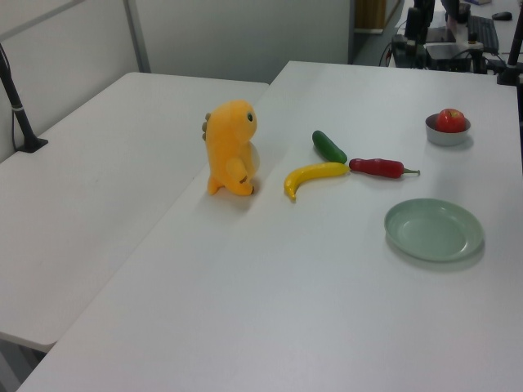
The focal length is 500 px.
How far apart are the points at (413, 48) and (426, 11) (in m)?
0.08
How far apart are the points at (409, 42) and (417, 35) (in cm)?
3.1
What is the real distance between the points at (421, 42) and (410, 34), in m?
0.13
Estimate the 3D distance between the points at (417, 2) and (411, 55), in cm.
10.7
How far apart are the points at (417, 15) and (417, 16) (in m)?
0.003
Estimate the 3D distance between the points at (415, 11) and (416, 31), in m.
0.04
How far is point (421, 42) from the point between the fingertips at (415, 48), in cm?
4.3
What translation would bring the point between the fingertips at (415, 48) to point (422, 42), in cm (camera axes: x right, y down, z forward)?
2.4, -2.2, 2.9
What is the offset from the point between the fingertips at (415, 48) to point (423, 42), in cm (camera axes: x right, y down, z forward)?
2.7, -2.1, 2.7
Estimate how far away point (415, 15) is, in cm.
102.7
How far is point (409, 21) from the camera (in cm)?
103.7
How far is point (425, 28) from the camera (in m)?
1.14
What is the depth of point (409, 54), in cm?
109.2
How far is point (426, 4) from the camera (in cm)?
106.5
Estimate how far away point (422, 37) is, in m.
1.15
